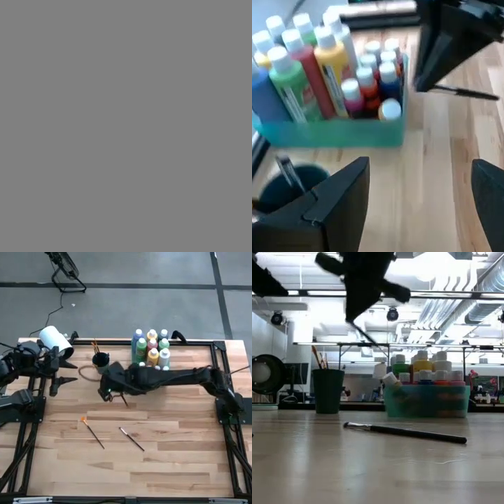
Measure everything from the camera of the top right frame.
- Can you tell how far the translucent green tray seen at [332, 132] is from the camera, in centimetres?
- about 43.2 cm
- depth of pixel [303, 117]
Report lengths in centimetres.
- about 43.7 cm
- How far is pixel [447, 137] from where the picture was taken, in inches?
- about 17.1 in
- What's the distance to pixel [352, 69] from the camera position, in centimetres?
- about 45.2 cm
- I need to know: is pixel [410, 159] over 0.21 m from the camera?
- yep
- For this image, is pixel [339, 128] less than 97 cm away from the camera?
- yep
